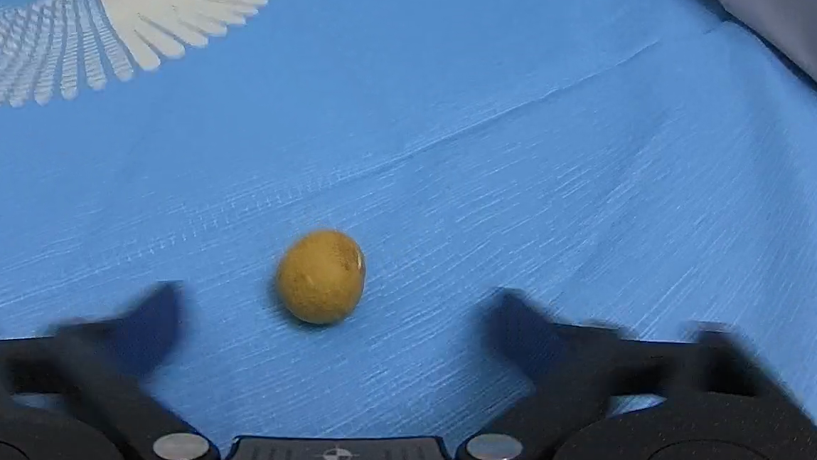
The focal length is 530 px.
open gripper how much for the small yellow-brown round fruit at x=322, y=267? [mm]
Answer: Roughly 24 mm.
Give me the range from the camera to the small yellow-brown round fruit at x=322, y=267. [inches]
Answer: Roughly 5.5 in.
